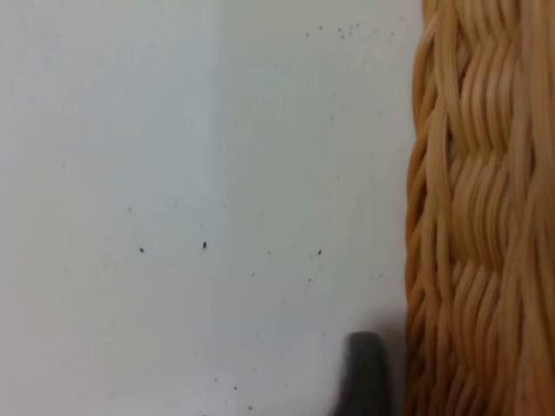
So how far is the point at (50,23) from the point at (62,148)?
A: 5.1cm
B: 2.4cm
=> B: 2.4cm
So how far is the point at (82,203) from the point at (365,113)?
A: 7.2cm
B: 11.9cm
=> A: 7.2cm
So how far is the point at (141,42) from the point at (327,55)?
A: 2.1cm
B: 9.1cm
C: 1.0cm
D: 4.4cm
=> D: 4.4cm
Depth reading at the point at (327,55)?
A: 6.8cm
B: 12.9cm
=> B: 12.9cm
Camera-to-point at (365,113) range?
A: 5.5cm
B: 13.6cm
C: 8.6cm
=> B: 13.6cm
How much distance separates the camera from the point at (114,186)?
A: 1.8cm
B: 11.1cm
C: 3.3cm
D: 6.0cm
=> B: 11.1cm
